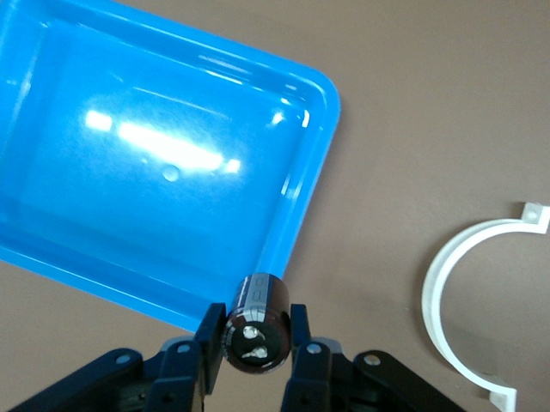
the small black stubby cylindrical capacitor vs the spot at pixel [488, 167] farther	spot at pixel [488, 167]
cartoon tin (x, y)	not in view
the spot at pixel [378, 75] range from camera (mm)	328
